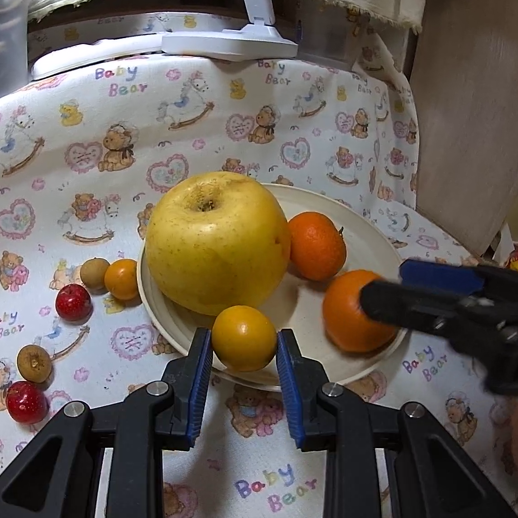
Which way does the cream plate at column 372, row 238 travel if it's shoved inward, toward the photo's middle, left or right?
A. right
B. left

B.

If a crop mistakenly cut the part of the cream plate at column 372, row 238 out of the photo, which half was removed, right or left?
A. right
B. left

A.

